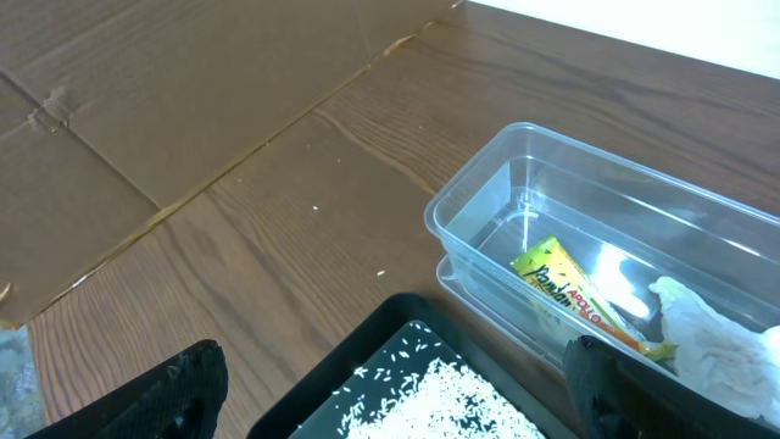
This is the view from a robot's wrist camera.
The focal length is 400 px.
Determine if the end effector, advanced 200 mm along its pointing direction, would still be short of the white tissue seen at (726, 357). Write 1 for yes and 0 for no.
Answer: 0
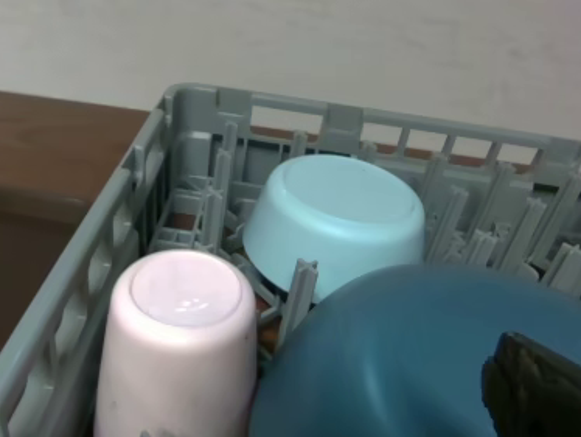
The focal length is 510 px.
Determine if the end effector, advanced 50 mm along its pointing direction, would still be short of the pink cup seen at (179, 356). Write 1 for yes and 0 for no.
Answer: 1
